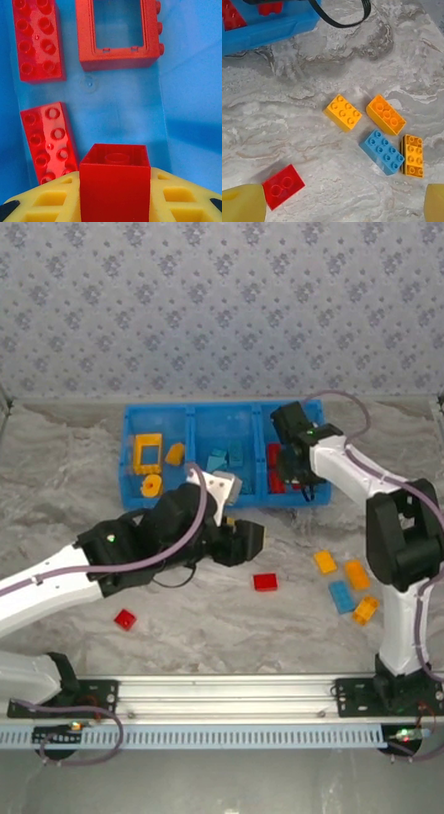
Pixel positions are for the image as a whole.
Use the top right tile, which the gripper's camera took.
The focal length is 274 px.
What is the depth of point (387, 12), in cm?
55.2
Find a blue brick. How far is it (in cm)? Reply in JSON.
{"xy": [383, 152], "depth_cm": 39.5}
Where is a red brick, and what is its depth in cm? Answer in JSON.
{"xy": [282, 186], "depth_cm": 31.6}
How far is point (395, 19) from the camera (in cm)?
55.5
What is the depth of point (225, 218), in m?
0.066
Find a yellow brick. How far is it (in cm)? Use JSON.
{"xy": [344, 112], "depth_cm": 39.2}
